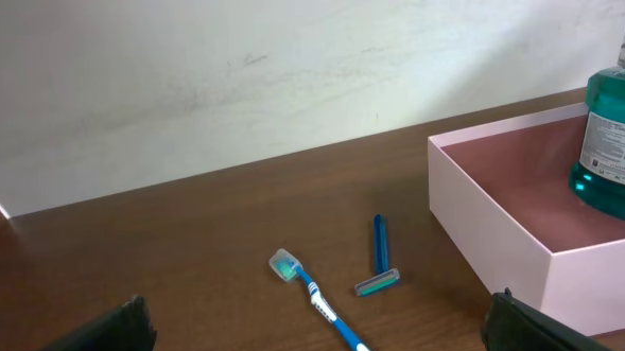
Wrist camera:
If a box is put right beside the blue toothbrush at pixel column 285, row 265 on its left-hand side in the picture, is it horizontally closer to the teal mouthwash bottle at pixel column 615, row 170 than the blue toothbrush at pixel column 285, row 265 is?
Answer: no
To keep a tool well away from the blue toothbrush at pixel column 285, row 265, on which side of the teal mouthwash bottle at pixel column 615, row 170 should it wait, right or left in the image?
Answer: right
